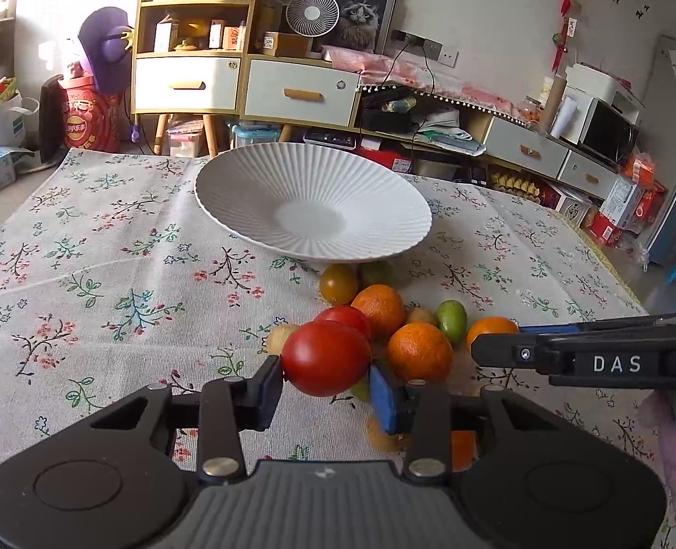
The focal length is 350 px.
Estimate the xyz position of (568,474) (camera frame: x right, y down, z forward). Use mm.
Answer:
(45, 38, 48)

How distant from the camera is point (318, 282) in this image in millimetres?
266

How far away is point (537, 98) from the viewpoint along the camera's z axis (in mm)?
1354

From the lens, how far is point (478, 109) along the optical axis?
1.15 meters

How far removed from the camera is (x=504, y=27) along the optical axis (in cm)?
115.1

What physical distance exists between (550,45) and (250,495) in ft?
6.37

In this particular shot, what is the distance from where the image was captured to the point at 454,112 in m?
1.21

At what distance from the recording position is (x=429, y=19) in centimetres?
113.2

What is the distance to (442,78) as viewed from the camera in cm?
111.1

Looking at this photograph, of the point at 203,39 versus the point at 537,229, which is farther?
the point at 203,39

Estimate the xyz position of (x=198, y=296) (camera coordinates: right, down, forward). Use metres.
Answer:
(-0.096, 0.015, 0.228)

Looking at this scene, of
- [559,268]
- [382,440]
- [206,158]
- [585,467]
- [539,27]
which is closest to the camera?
[585,467]

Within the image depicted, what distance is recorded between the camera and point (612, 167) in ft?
4.46

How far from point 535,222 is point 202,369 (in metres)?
0.49

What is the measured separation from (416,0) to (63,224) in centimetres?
146.8

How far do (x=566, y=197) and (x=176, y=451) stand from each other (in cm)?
179.8

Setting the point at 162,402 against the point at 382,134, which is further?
the point at 382,134

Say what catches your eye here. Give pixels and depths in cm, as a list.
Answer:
- red tomato [326,359]: 13.6 cm
